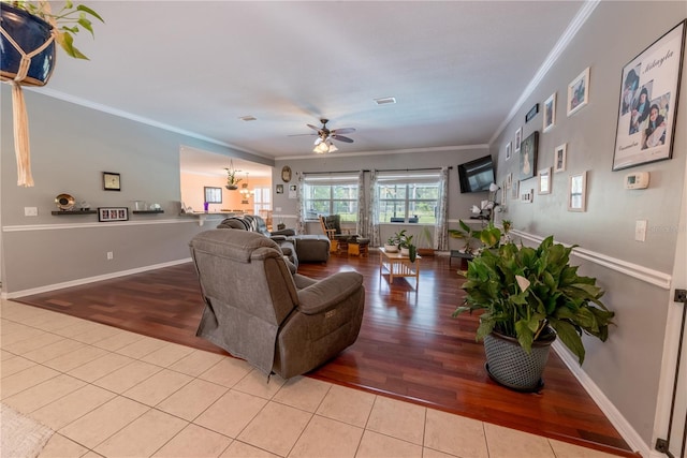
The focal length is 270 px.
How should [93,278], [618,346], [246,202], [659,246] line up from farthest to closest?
[246,202] → [93,278] → [618,346] → [659,246]

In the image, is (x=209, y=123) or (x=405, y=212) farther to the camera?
(x=405, y=212)

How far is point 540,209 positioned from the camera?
9.25 feet

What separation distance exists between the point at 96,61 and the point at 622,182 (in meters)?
4.59

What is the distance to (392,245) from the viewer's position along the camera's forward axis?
445 cm

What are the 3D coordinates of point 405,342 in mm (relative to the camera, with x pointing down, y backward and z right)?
(1011, -2422, 549)

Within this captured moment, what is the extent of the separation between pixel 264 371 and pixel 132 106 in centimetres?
450

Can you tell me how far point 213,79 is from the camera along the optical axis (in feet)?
10.5

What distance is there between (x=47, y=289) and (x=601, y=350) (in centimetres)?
593

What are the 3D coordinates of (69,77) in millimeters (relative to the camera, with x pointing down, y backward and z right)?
(-1771, -3189, -3210)

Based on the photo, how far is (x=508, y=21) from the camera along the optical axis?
2184mm

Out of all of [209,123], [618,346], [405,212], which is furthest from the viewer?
[405,212]

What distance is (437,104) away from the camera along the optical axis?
3939 mm

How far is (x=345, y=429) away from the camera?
1.49 meters

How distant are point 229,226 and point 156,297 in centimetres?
125

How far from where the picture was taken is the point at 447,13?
2090mm

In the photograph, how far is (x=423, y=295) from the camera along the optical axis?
368 cm

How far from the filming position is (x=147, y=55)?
106 inches

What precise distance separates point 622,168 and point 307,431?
2.31 metres

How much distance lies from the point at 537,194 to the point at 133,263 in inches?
236

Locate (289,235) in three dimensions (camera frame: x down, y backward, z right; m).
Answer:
(0.14, -5.96, -1.19)

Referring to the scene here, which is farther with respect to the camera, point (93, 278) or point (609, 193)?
point (93, 278)

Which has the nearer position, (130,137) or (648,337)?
(648,337)
